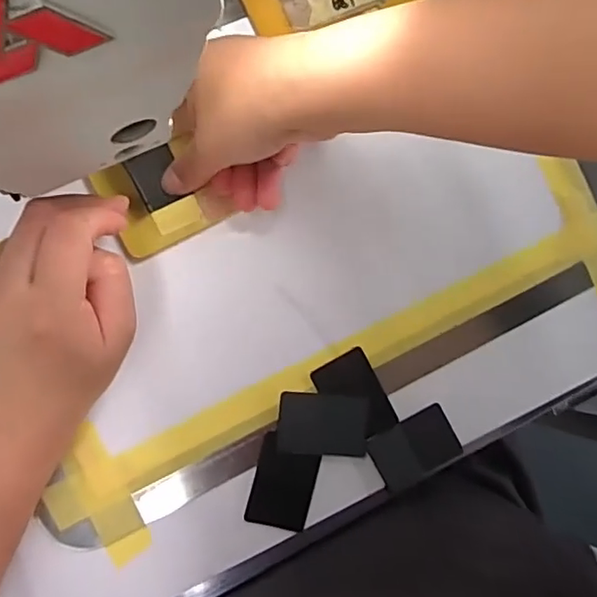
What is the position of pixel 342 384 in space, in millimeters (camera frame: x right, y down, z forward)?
(26, 51, 333)

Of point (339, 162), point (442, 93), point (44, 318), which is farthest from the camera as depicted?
point (339, 162)

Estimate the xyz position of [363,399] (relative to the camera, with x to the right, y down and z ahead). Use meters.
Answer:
(0.038, 0.060, 0.333)

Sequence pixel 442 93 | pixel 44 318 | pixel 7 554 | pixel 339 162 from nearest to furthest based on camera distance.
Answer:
pixel 442 93
pixel 44 318
pixel 7 554
pixel 339 162

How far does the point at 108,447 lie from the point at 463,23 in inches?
10.45

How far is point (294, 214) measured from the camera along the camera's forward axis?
0.332 m

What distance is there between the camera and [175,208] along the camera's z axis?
1.036 feet

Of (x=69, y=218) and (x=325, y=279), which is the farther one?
(x=325, y=279)

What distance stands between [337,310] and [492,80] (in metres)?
0.170

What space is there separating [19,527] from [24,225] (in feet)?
0.504

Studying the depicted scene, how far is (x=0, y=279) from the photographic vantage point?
0.231 metres

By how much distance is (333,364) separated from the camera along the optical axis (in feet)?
1.094

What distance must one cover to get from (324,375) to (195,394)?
7.6 cm

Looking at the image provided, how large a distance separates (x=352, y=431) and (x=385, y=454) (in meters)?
0.024

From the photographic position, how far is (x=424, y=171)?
35.1cm

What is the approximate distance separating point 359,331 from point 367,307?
0.014 m

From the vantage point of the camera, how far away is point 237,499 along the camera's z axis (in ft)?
1.074

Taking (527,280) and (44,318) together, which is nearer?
(44,318)

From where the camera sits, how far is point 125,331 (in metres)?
0.262

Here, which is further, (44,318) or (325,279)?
(325,279)

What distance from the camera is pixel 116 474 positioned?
30.9 centimetres

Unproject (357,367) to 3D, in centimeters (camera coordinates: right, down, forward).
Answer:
(3.5, 4.1, 33.5)

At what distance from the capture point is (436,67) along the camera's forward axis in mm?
197
